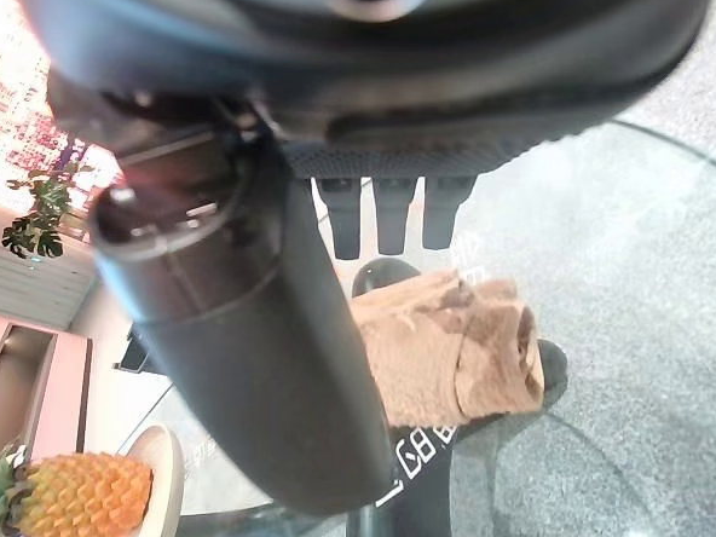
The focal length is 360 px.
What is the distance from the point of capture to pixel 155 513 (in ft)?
1.277

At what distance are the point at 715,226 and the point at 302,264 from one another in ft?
2.025

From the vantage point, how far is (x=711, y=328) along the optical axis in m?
0.436

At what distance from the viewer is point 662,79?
53 millimetres

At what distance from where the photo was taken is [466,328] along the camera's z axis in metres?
0.256

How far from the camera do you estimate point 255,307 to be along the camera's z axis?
0.201ft

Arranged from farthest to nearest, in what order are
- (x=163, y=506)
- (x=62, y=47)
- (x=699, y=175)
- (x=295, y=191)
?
(x=699, y=175)
(x=163, y=506)
(x=295, y=191)
(x=62, y=47)

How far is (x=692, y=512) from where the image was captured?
0.382m

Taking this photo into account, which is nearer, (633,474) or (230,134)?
(230,134)

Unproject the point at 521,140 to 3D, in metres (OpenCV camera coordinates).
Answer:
(0.027, -0.021, 0.062)

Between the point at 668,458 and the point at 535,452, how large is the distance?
14.8 centimetres

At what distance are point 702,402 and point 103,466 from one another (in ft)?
2.274

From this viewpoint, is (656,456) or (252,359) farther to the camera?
(656,456)

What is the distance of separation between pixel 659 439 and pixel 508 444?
0.182 metres

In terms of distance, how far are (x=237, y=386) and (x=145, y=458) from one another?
0.501 metres

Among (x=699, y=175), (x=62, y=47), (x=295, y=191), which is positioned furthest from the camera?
(x=699, y=175)

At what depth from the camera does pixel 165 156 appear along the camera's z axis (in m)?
0.057

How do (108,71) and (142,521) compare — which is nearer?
(108,71)

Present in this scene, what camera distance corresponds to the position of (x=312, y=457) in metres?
0.083

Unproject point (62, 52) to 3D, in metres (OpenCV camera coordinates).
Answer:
(-0.037, -0.027, 0.047)

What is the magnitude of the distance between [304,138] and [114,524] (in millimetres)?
509

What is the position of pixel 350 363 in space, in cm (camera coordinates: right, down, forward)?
(-0.2, 2.1, 8.3)

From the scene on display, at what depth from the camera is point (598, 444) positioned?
1.521 ft
